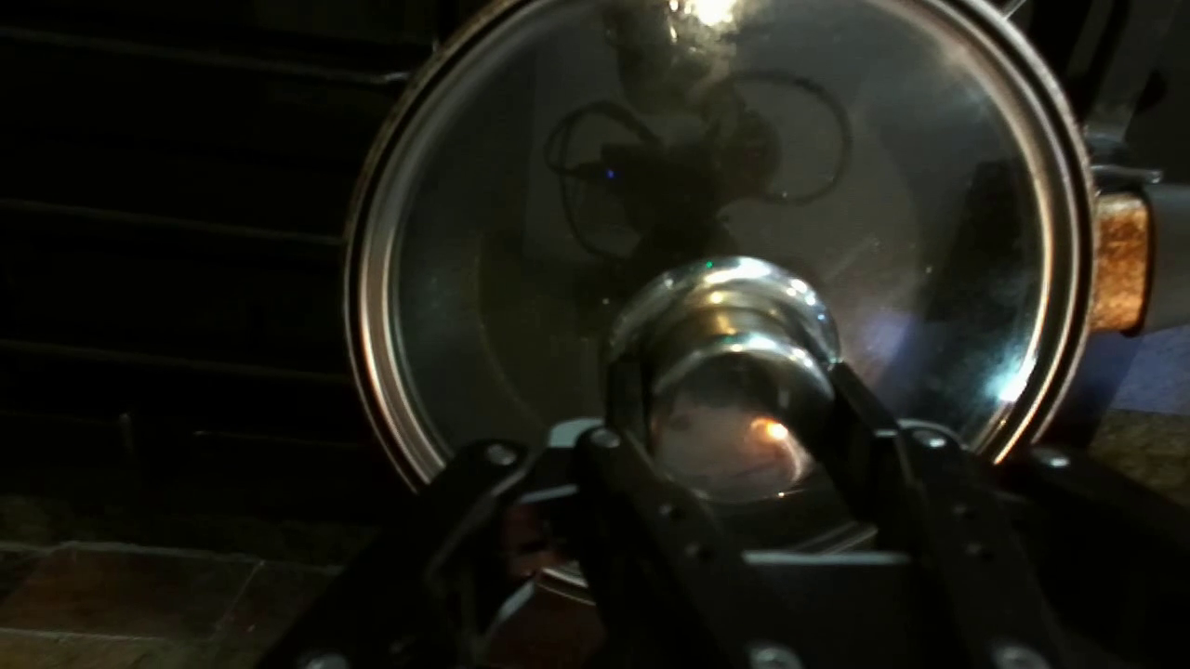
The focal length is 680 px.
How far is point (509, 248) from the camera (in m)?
0.188
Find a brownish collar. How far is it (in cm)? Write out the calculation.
Pixel: (1119, 266)
Edge pixels: (1119, 331), (1126, 193)
Size in pixels = sqrt((1126 - 1119)^2 + (331 - 193)^2) = 138 px
Physical size ≈ 3.7 cm
Distance from the camera = focal length * physical size / size in pixels = 680 * 3.7 / 138 = 18.2 cm
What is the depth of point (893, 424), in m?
0.135
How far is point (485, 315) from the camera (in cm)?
19.7
